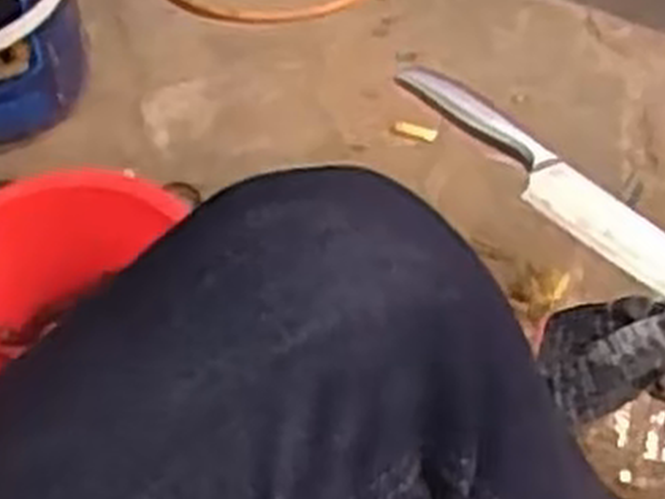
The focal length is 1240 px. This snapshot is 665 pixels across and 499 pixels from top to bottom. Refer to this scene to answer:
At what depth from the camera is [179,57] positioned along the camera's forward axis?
1.055m

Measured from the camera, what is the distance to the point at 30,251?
0.818 metres

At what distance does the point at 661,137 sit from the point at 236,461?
0.675m

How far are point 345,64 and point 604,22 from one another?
0.223m

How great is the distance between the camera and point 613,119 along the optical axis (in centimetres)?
95.0

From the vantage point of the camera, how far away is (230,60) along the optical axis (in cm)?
104.6

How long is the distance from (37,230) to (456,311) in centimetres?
49.3

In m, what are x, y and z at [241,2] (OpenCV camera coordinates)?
(-0.077, -0.213, 1.080)

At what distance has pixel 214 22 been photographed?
42.23 inches

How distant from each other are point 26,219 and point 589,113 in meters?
0.425

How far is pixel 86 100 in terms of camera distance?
3.377 ft

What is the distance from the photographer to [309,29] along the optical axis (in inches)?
41.58

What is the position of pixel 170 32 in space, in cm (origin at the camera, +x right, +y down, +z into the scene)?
(-13.6, -18.4, 107.2)

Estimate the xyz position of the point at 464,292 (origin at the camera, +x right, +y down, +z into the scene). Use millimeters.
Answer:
(41, 13, 382)

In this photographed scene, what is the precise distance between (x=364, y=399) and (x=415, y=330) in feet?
0.082

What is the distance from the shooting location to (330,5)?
107.0 cm

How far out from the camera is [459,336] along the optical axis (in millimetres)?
374

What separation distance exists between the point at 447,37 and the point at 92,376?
702 mm
